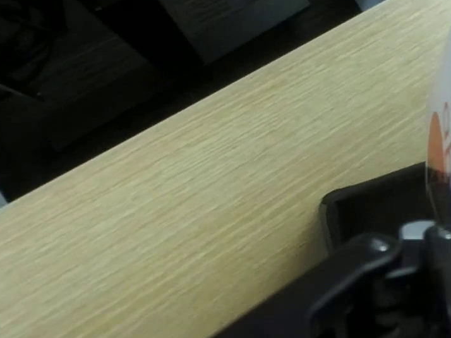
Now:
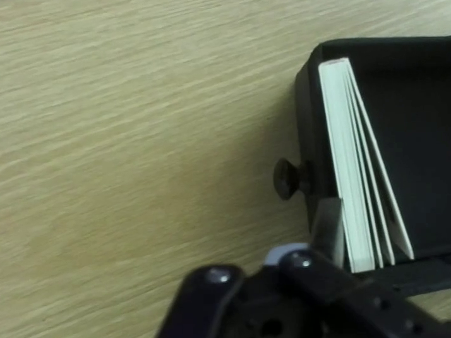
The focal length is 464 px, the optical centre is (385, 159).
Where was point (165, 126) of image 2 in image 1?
[205, 275]
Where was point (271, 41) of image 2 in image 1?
[290, 169]
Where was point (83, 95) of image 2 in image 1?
[128, 263]
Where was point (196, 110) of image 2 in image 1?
[231, 253]
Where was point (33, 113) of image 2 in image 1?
[88, 289]
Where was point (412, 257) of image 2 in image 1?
out of view
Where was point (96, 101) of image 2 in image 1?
[141, 265]
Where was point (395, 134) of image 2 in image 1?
hidden
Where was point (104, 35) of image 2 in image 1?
[137, 201]
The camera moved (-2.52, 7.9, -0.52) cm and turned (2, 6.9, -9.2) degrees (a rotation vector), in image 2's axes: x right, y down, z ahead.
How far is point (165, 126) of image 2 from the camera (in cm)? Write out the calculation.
In image 1: (205, 275)
Lens distortion: small
Corrected for the turn = (205, 275) rotated by (-2, -6.9, 9.2) degrees = (116, 263)
Shift in y = 263 − 126 = 137 px
Pixels from centre = 263 − 159 = 104 px
Depth = (focal length × move down − pixels from centre × move ahead) / shift = (464 × 7.9 − 104 × (-0.52)) / 137 = (3665.6 − (-54.08)) / 137 = 3719.68 / 137 = 27.2 cm
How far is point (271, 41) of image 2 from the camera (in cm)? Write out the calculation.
In image 1: (290, 169)
Lens distortion: small
Corrected for the turn = (290, 169) rotated by (-2, -6.9, 9.2) degrees = (228, 165)
Shift in y = 165 − 41 = 124 px
Pixels from centre = 165 − 159 = 6 px
Depth = (focal length × move down − pixels from centre × move ahead) / shift = (464 × 7.9 − 6 × (-0.52)) / 124 = (3665.6 − (-3.12)) / 124 = 3668.72 / 124 = 29.6 cm
